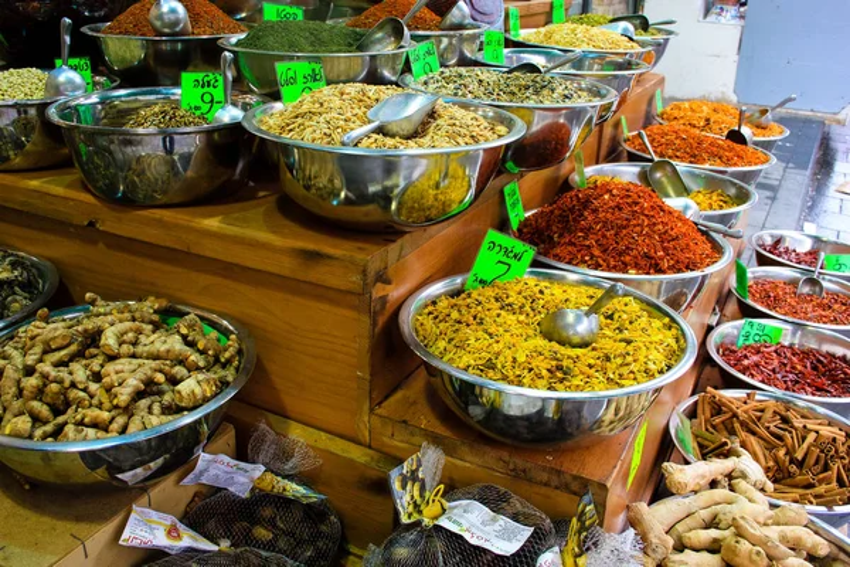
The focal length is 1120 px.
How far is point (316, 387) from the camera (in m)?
1.68
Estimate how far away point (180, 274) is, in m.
1.73
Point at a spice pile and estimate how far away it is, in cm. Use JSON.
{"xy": [539, 360], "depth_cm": 150.3}
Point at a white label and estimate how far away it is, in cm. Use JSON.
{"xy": [160, 533], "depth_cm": 148.8}
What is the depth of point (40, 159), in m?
1.84
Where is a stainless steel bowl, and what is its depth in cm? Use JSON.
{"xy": [529, 403], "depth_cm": 143.3}
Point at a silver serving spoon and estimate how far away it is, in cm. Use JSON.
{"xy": [394, 116], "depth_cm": 159.3}
